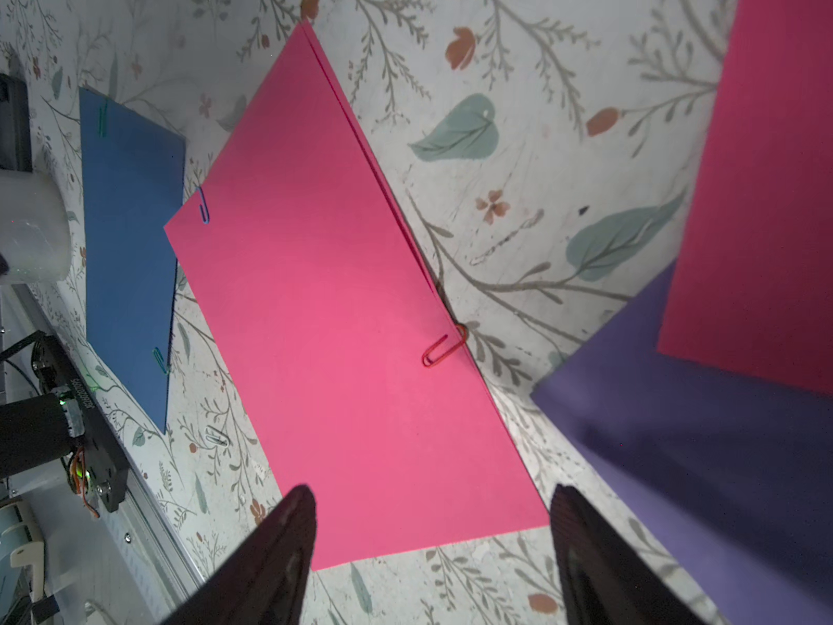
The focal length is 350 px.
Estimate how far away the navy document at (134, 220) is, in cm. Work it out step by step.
True size ≈ 20.9 cm
Opposite edges: (132, 111), (138, 403)
Size in pixels = √((138 - 132)² + (403 - 111)²) = 292 px
Distance from the camera = focal length × true size / size in pixels = 350 × 20.9 / 292 = 25.1 cm
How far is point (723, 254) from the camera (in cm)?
8.8
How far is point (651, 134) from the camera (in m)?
0.093
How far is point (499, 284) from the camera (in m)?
0.119
